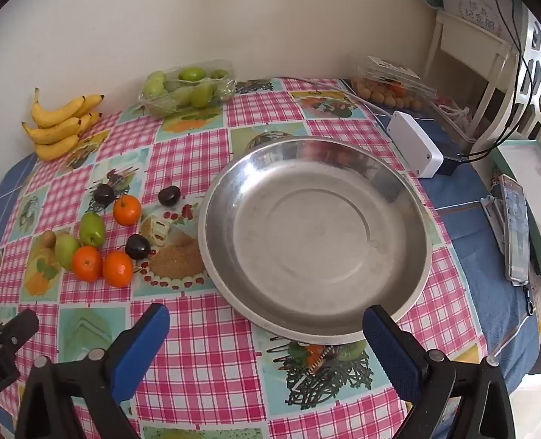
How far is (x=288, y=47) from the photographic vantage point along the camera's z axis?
0.409m

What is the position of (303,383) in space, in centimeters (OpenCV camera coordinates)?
(2.9, 13.7, 15.9)

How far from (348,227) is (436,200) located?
0.519 feet

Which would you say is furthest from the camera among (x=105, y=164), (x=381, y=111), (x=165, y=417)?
(x=381, y=111)

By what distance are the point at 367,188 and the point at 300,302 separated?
0.532ft

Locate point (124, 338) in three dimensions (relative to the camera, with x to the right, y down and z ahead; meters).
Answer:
(-0.055, 0.044, 0.066)

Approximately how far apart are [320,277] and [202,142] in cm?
25.5

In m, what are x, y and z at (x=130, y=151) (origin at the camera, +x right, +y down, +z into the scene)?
(-0.232, -0.119, 0.327)

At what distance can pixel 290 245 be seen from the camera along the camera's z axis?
23.3cm

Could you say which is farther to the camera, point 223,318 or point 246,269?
point 246,269

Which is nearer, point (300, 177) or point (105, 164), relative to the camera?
point (300, 177)

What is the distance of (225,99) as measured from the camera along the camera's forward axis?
0.381 m

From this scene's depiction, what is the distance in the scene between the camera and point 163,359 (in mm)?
167

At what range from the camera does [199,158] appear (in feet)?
1.011

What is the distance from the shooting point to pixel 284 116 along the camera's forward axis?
358 mm

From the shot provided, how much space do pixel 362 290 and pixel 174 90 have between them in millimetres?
461

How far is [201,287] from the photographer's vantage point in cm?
20.9

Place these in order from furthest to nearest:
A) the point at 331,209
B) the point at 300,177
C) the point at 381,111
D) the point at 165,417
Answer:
the point at 381,111 → the point at 300,177 → the point at 331,209 → the point at 165,417

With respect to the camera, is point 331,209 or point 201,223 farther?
point 331,209

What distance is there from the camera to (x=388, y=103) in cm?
39.6

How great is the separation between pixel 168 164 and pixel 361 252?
0.906 ft

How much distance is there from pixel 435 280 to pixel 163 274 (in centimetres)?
29.4

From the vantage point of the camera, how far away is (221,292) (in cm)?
17.3
